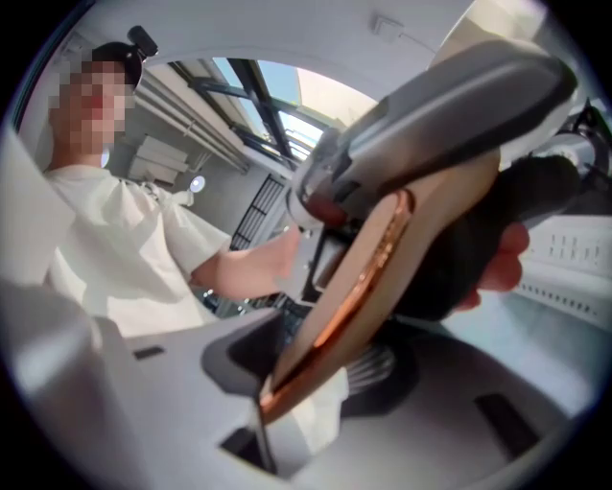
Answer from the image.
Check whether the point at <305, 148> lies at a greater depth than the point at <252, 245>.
No
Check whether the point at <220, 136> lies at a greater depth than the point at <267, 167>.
No
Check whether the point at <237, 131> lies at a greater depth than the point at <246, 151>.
No
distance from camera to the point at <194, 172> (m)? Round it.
I'd say 3.7 m.
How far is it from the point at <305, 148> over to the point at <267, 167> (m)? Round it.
Around 2.5 m, point to point.
